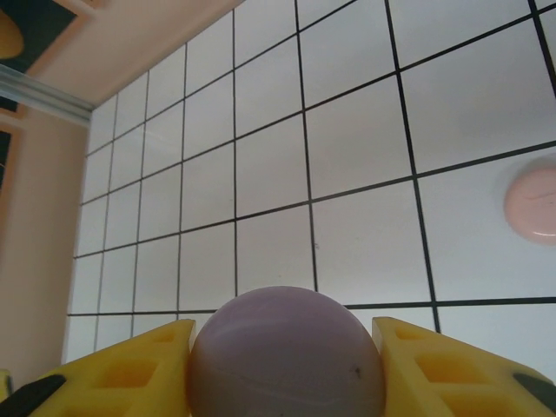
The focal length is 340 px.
<question>am i right that the point at column 331, row 168 is further from camera than the lilac case at column 287, row 334
Answer yes or no.</question>
<answer>Yes.</answer>
<question>am i right that the point at column 131, row 368 is further from camera than the point at column 340, row 110
Answer yes or no.</question>
<answer>No.</answer>
<question>am i right that the point at column 433, row 207 is further from camera than the pale pink case at column 534, row 204
Answer yes or no.</question>
<answer>Yes.</answer>
<question>am i right that the point at column 148, row 340 is further from camera than the point at column 49, row 328
Answer yes or no.</question>
<answer>No.</answer>
<question>Quick check: how far is the pale pink case at column 534, row 204 from the lilac case at column 287, row 334? Use a full sentence.</question>
<answer>The distance separating the pale pink case at column 534, row 204 and the lilac case at column 287, row 334 is roughly 8.2 inches.</answer>
